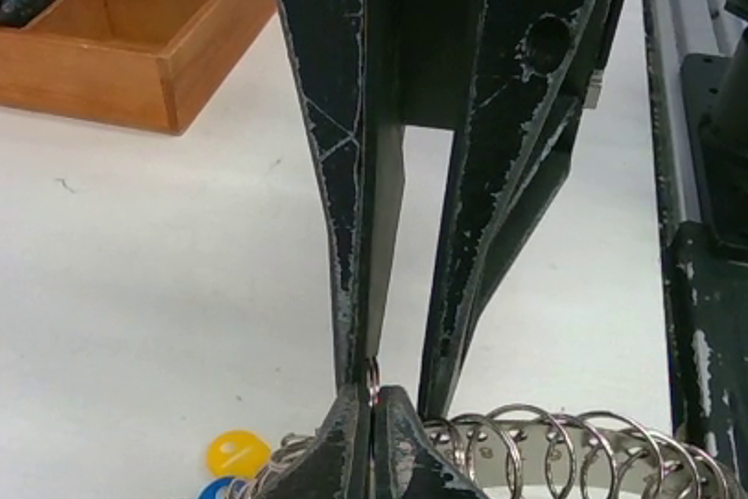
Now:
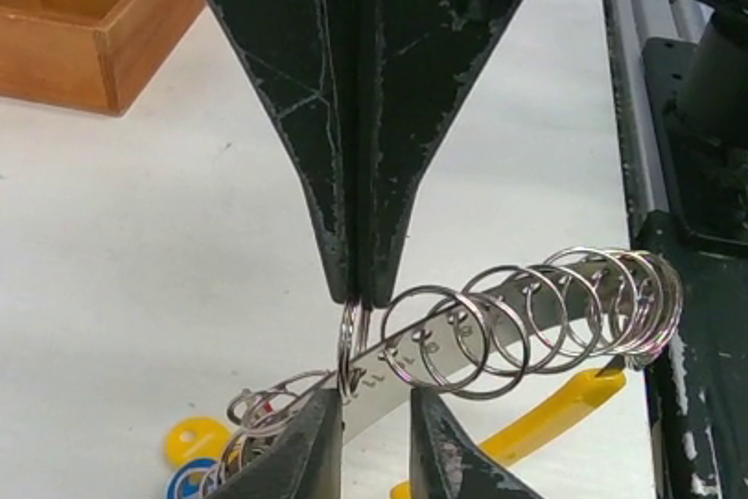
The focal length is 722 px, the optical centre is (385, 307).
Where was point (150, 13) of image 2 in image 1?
[208, 40]
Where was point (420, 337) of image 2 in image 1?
moved
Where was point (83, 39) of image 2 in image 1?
[147, 65]
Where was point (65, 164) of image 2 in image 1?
[130, 180]
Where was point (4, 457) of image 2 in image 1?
[72, 441]
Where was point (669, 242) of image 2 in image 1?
[699, 251]
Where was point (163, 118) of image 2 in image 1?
[218, 137]
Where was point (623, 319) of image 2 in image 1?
moved
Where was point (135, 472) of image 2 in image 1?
[187, 457]
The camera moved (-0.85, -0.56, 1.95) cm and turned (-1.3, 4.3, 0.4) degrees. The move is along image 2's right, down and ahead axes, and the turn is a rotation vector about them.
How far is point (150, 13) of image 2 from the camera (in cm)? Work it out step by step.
Match in image 1: (208, 40)
Lens distortion: small
Corrected for the turn = (208, 40) rotated by (1.3, -4.3, -0.4) degrees = (146, 17)
Disparity in x = 146 − 150 = -4 px, too small to triangulate
Depth ≈ 38.4 cm
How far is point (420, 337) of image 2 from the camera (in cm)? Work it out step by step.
Match in image 1: it moved, so can't triangulate
Depth ≈ 14.2 cm
